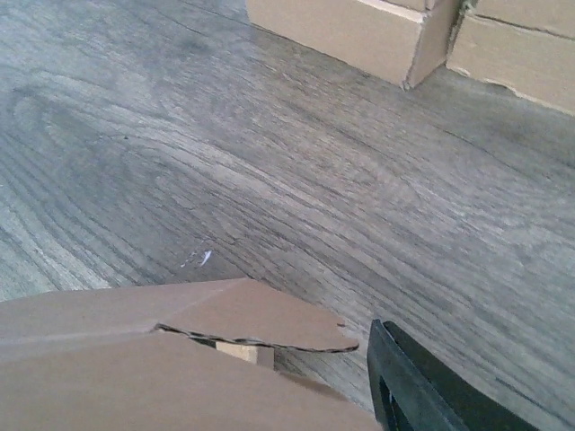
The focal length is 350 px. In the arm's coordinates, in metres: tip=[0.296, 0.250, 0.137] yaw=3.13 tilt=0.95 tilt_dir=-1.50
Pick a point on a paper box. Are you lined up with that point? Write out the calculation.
Paper box: at (532, 62)
Spot straight below the gripper: (316, 377)
Error right in the picture ~ 0.164 m
Error up in the picture ~ 0.203 m
Picture right, in the arm's axes = (cos(yaw), sin(yaw)) = (cos(3.13), sin(3.13)) = (-1.000, 0.012)
Picture up, in the arm's axes = (-sin(yaw), cos(yaw)) = (-0.012, -1.000)
Move = error right * picture right + error up * picture up = 0.164 * (-1.000, 0.012) + 0.203 * (-0.012, -1.000) = (-0.166, -0.201) m
Goal = tip + move = (0.296, 0.250) + (-0.166, -0.201) = (0.130, 0.049) m
Length of the move = sqrt((-0.166)**2 + (-0.201)**2) = 0.261 m
Lined up (within 0.02 m)? 0.261 >= 0.02, so no
